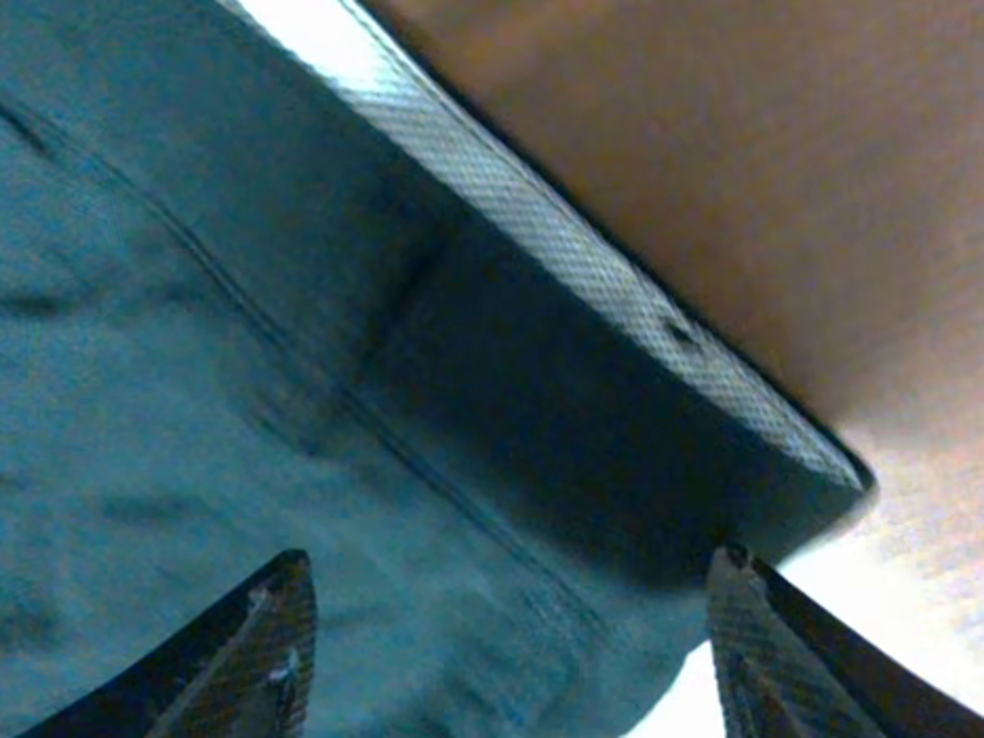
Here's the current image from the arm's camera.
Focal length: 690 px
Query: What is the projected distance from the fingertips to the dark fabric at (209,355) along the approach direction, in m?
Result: Around 0.054 m forward.
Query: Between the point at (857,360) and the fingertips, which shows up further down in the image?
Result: The fingertips are further down in the image.
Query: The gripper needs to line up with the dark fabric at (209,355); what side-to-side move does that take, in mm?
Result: Probably 60 mm left.
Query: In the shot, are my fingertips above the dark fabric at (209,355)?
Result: No.
